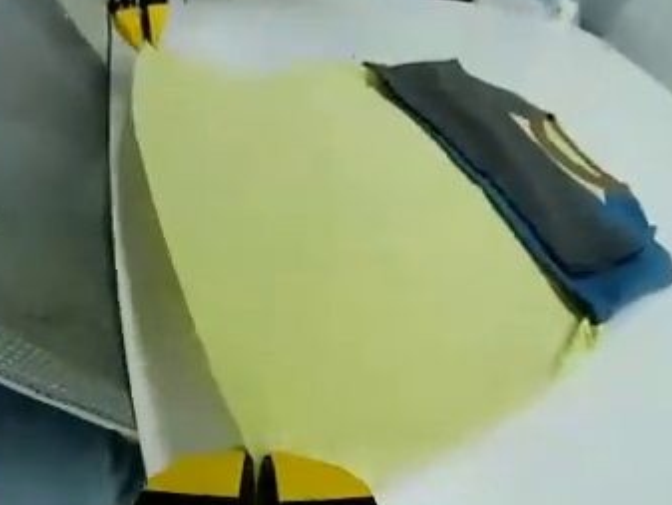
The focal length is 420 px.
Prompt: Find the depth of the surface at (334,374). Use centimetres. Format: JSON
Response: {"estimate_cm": 20.0}

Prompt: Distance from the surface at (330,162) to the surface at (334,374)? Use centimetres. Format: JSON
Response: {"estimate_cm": 16.5}

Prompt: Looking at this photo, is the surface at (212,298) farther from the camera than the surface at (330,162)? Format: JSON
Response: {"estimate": false}

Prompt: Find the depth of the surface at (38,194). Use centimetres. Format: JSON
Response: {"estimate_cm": 20.3}

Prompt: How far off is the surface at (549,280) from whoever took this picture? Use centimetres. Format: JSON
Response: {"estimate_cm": 26.5}

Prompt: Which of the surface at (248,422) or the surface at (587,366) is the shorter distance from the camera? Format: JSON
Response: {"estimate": "surface at (248,422)"}

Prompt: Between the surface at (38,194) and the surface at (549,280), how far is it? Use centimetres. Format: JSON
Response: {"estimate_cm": 33.2}

